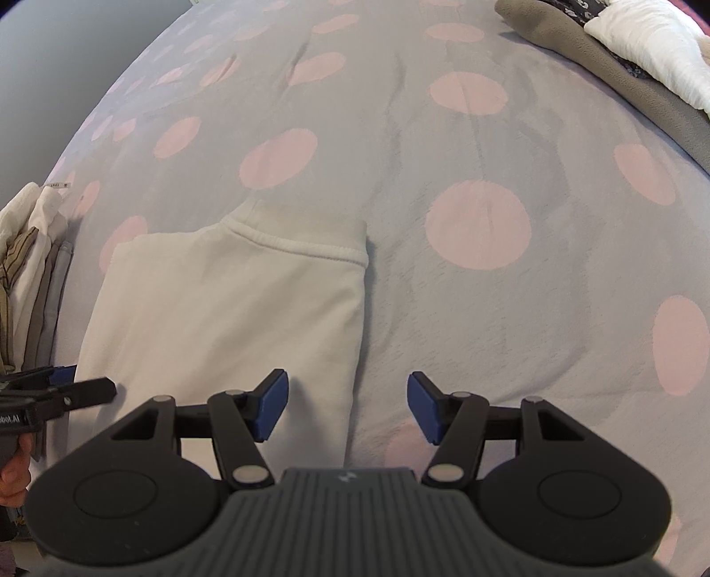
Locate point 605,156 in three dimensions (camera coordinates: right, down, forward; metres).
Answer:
(0.216, -0.120, 0.199)

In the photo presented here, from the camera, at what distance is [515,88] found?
0.805 ft

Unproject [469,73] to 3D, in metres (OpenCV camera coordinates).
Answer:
(0.121, -0.227, 0.263)

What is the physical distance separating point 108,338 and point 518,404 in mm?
306

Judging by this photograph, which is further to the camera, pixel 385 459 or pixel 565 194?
pixel 565 194

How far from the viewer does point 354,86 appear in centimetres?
28.6

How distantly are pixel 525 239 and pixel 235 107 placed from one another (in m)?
0.334

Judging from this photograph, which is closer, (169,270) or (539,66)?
(169,270)

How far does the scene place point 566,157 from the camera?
0.208 metres

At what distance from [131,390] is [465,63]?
1.413 feet

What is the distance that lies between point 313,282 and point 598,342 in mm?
176

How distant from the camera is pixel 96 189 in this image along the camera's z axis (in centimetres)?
35.6

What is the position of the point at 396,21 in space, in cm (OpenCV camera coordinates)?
(6.4, -38.2, 33.5)

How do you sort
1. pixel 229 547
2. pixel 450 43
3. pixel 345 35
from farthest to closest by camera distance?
pixel 345 35 → pixel 450 43 → pixel 229 547

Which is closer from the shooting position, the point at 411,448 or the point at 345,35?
the point at 411,448

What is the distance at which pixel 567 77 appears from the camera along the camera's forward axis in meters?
0.240

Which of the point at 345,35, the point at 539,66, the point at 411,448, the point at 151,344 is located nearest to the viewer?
the point at 411,448

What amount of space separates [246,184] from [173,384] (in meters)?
0.174

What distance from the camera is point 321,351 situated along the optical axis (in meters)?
0.179

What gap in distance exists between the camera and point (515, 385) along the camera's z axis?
0.539ft

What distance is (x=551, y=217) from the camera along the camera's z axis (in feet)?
0.636

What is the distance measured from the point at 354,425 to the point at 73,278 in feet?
1.233

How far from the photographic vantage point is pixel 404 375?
18.0 cm
